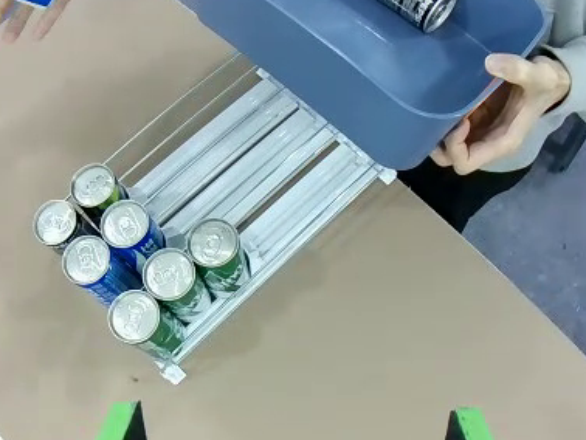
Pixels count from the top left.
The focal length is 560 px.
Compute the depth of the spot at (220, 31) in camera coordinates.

19.8 in

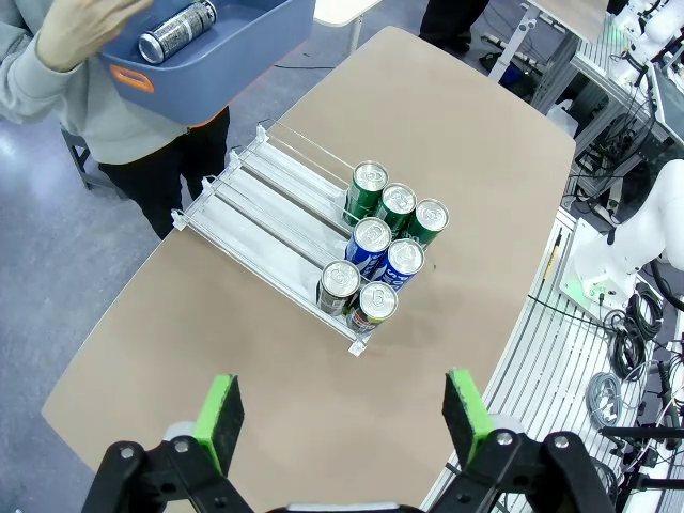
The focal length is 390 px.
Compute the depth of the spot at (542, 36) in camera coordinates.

102.6 in

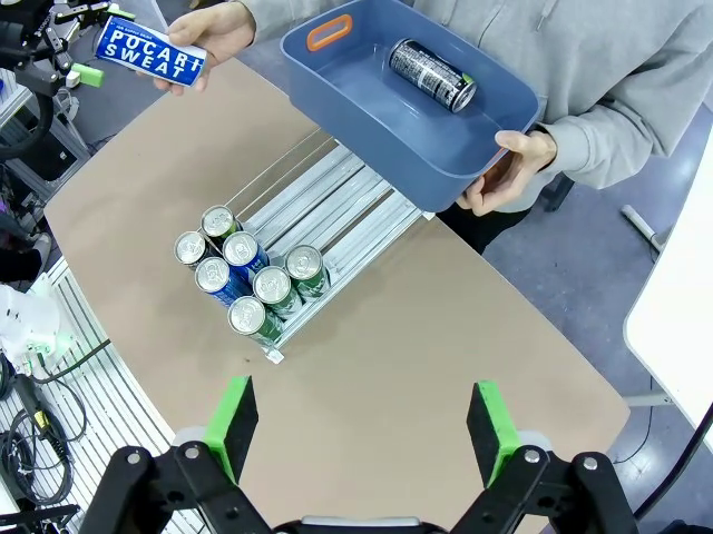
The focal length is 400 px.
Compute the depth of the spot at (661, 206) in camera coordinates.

66.0 in

